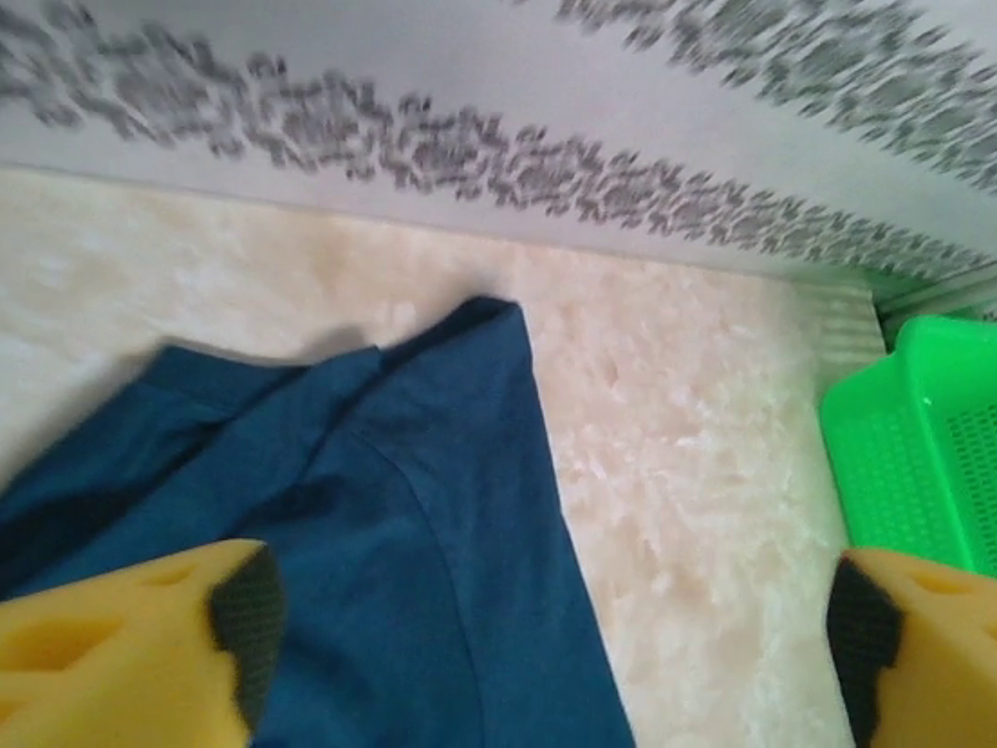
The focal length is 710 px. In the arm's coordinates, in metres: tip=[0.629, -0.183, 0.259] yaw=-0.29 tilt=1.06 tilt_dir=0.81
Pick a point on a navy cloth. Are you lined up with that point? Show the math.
Navy cloth: at (392, 476)
Where the gripper would land if lowered vertically: (158, 621)
Offset right in the picture ≈ 0.085 m
Offset up in the picture ≈ 0.065 m
Picture right, in the arm's axes = (cos(yaw), sin(yaw)) = (cos(-0.29), sin(-0.29)) = (0.958, -0.286)
Picture up, in the arm's axes = (-sin(yaw), cos(yaw)) = (0.286, 0.958)
Move = offset right × picture right + offset up × picture up = 0.085 × (0.958, -0.286) + 0.065 × (0.286, 0.958) = (0.100, 0.038) m
Target = tip + move = (0.629, -0.183) + (0.100, 0.038) = (0.729, -0.145) m
Distance to move = √(0.100² + 0.038²) = 0.107 m
Lined up (within 0.02 m)? 0.107 ≥ 0.02, so no
